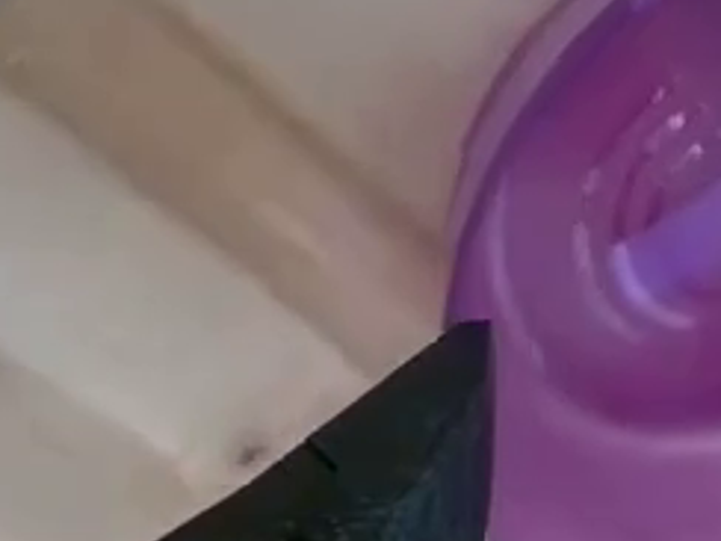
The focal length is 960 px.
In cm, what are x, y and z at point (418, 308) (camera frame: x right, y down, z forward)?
(1.1, 0.7, 16.9)

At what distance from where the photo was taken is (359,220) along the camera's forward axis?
0.527 ft

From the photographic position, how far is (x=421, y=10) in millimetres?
147

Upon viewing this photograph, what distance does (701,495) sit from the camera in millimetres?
186

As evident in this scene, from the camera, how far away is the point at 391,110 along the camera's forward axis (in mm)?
153

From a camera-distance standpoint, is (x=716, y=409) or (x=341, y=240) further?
(x=716, y=409)

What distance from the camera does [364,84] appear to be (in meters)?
0.15

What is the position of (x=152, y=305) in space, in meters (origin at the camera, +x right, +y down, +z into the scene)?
(-0.032, 0.005, 0.163)

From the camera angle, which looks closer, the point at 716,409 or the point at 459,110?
the point at 459,110

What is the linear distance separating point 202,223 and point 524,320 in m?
0.06

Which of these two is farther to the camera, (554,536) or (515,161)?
(554,536)

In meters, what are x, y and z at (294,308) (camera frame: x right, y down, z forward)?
(-0.010, 0.006, 0.166)

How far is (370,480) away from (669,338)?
0.12m

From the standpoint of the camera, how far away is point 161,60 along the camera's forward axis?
0.481 ft

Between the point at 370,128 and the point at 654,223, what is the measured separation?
0.175ft

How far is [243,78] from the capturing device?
0.15 m

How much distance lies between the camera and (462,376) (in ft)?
0.29

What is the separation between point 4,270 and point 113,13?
43 millimetres

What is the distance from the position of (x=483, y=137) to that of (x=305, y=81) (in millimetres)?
30

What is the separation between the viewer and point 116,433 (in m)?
0.17

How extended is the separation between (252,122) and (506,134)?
3.9 centimetres
